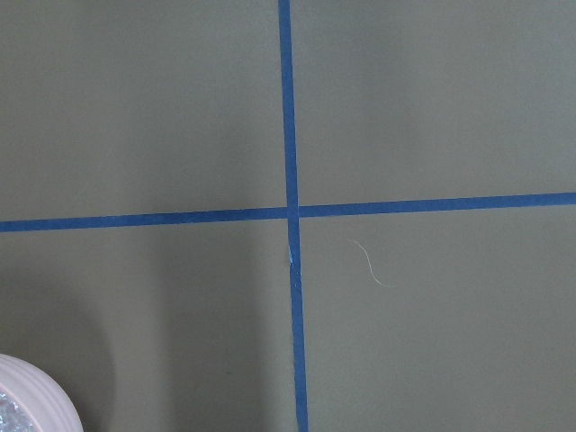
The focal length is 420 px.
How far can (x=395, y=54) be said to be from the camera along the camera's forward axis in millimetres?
363

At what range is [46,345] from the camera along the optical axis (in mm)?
377

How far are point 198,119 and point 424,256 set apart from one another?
23.2 centimetres

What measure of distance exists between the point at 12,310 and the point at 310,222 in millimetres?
284

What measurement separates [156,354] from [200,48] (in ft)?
0.908

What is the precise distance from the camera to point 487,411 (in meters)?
0.355

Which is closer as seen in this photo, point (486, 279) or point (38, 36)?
point (486, 279)

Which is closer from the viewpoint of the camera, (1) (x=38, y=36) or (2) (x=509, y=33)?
(2) (x=509, y=33)

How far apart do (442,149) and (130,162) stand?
0.906 ft

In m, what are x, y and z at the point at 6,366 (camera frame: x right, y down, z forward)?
(-0.206, 0.111, 0.302)

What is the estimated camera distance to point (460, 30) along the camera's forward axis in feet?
1.181

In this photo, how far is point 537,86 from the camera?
14.00 inches

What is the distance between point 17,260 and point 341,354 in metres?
0.305

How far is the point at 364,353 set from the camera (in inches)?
14.22

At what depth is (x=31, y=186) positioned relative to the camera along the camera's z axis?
1.247ft

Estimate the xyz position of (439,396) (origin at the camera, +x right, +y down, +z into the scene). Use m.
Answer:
(0.129, 0.156, 0.357)

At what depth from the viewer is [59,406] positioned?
1.015ft

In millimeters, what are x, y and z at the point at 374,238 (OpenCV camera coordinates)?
(75, 20, 362)

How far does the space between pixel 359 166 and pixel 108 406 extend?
310 millimetres

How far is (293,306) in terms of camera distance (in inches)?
14.38
